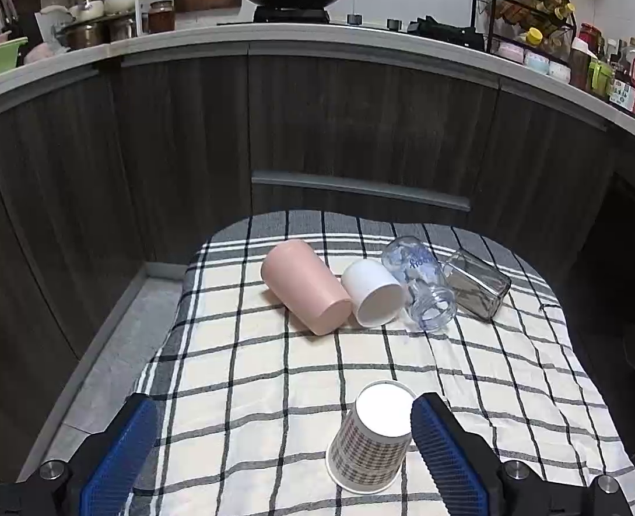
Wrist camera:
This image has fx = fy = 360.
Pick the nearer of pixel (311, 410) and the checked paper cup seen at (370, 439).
The checked paper cup seen at (370, 439) is nearer the lens.
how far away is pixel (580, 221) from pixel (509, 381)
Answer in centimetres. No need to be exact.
Straight line: 78cm.
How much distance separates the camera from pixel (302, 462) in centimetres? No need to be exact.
It's 28cm away.
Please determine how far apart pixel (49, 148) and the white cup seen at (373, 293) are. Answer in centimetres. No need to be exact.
It comes to 72cm.
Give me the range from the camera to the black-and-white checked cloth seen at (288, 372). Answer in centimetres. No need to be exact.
About 37cm.
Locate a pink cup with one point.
(306, 287)
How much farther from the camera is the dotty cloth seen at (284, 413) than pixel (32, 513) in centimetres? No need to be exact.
There isn't a dotty cloth in this view.
